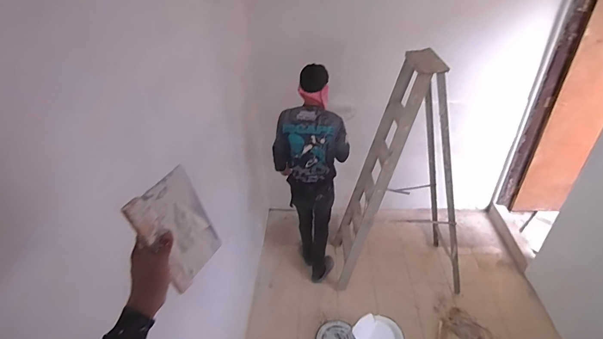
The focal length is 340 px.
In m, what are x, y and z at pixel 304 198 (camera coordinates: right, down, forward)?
(0.026, 0.230, 2.715)

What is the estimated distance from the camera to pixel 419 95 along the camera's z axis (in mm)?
2032

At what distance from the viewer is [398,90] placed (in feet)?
7.718

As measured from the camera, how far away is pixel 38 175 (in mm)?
934

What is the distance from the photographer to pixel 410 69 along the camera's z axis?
223.1 centimetres

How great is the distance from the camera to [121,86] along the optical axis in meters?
1.110

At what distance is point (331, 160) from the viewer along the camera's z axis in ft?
8.301

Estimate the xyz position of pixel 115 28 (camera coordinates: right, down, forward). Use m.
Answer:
(-0.681, -0.516, 1.256)

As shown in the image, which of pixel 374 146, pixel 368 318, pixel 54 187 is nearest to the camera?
pixel 54 187

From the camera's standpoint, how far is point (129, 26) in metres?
1.330

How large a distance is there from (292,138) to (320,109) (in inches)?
11.51

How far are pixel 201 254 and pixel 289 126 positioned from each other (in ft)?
6.079

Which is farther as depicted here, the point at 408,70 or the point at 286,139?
the point at 286,139

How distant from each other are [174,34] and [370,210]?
166.5 centimetres

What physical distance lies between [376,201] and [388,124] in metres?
0.570

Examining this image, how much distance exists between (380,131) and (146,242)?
227.2 centimetres

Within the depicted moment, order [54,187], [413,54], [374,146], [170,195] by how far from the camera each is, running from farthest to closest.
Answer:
1. [374,146]
2. [413,54]
3. [54,187]
4. [170,195]

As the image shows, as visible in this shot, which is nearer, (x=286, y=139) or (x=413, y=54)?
(x=413, y=54)

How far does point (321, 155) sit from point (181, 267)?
1929 millimetres

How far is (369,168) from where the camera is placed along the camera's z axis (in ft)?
9.221

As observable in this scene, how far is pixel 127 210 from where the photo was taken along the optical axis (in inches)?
19.40

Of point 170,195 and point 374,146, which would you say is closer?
point 170,195

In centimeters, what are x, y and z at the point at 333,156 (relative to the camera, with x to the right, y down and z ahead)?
(23.4, -9.4, 253.5)
